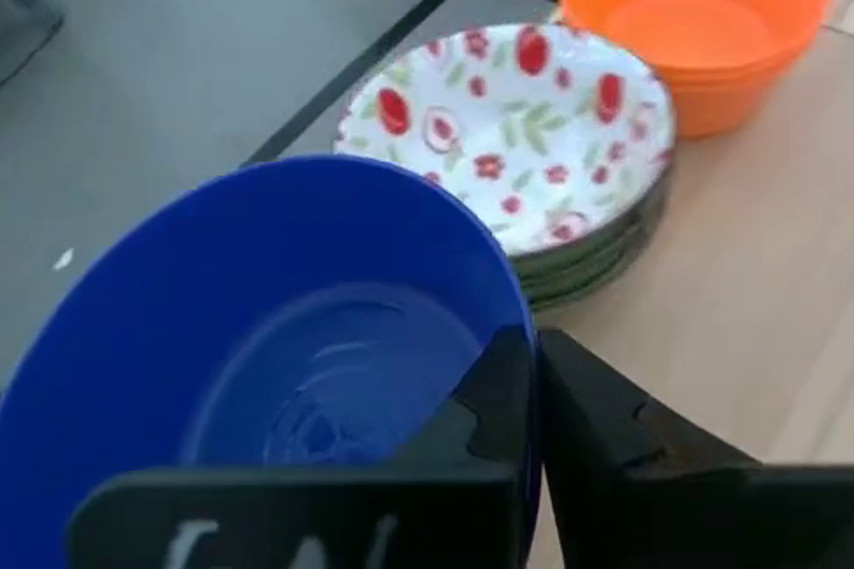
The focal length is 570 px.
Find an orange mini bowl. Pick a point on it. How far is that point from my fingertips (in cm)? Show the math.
Where the fingertips would meet: pixel (535, 358), depth ≈ 11.0 cm
Orange mini bowl: pixel (710, 4), depth ≈ 28.4 cm
Ahead = object depth - fingertip depth = 28.4 - 11.0 = 17.4 cm
Right of the fingertips ≈ 10.4 cm
Down from the fingertips ≈ -14.7 cm
Distance = sqrt(ahead^2 + right^2 + down^2) = sqrt(17.4^2 + 10.4^2 + (-14.7)^2) = 25.0 cm
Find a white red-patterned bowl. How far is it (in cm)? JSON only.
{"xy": [519, 111], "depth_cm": 22.8}
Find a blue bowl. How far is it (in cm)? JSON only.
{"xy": [264, 338], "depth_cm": 15.1}
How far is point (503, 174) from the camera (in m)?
0.23
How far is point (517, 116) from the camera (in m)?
0.23
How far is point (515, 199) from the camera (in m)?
0.22
